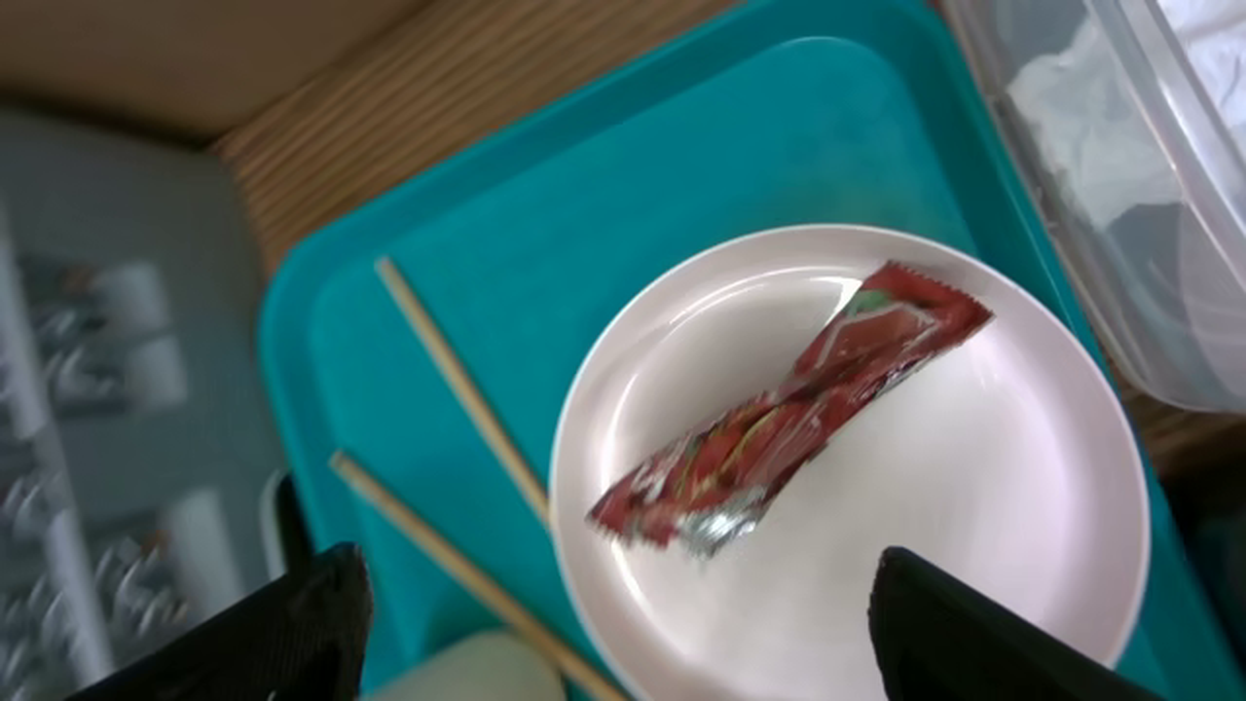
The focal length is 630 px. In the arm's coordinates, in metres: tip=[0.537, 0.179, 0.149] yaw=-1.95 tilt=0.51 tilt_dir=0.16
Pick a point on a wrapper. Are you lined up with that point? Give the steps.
Wrapper: pixel (694, 497)
Spot straight below the gripper: (716, 456)
Gap right in the image: about -0.007 m
Gap up in the image: about -0.014 m
Image right, in the arm's axes = (cos(yaw), sin(yaw)) = (cos(-1.95), sin(-1.95)) = (-0.370, -0.929)
Image up, in the arm's axes = (-sin(yaw), cos(yaw)) = (0.929, -0.370)
Move = gap right * image right + gap up * image up = -0.007 * (-0.370, -0.929) + (-0.014) * (0.929, -0.370) = (-0.010, 0.012) m
Goal = tip + move = (0.537, 0.179) + (-0.010, 0.012) = (0.527, 0.191) m
Distance to move = sqrt((-0.010)^2 + 0.012^2) = 0.016 m
Lined up (within 0.02 m)? 0.016 < 0.02, so yes
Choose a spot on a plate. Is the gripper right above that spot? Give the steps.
Plate: pixel (980, 470)
Spot straight below the gripper: (716, 456)
Gap right in the image: about 0.084 m
Gap up in the image: about -0.004 m
Image right, in the arm's axes = (cos(yaw), sin(yaw)) = (cos(-1.95), sin(-1.95)) = (-0.370, -0.929)
Image up, in the arm's axes = (-sin(yaw), cos(yaw)) = (0.929, -0.370)
Move = gap right * image right + gap up * image up = 0.084 * (-0.370, -0.929) + (-0.004) * (0.929, -0.370) = (-0.035, -0.077) m
Goal = tip + move = (0.537, 0.179) + (-0.035, -0.077) = (0.502, 0.102) m
Distance to move = sqrt((-0.035)^2 + (-0.077)^2) = 0.085 m
Lined up (within 0.02 m)? 0.085 >= 0.02, so no
